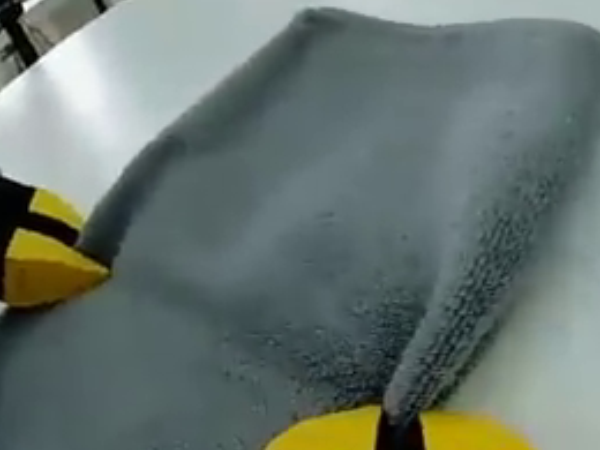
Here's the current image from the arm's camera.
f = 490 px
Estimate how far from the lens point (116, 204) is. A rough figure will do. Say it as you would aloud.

Eight inches

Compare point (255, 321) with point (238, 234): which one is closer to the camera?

Point (255, 321)

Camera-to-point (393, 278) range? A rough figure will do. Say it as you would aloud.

Five inches

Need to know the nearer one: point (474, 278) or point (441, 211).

Point (474, 278)

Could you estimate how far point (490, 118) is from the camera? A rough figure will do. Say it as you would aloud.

Six inches

